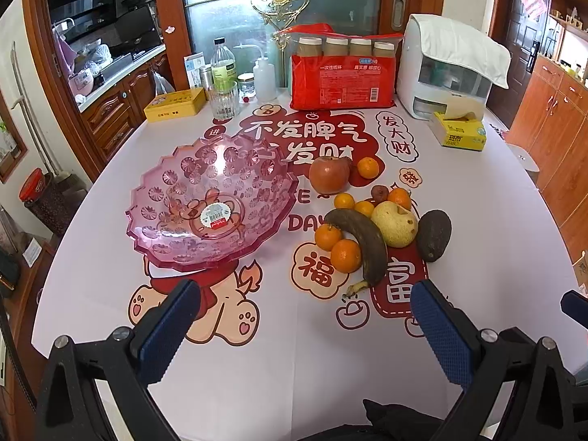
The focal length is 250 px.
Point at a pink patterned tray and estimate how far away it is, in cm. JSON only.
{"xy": [215, 199], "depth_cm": 42.8}
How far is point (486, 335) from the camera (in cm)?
6.1
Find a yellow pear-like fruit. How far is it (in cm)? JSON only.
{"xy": [398, 223], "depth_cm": 32.6}
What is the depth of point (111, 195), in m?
0.447
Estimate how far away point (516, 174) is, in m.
0.483
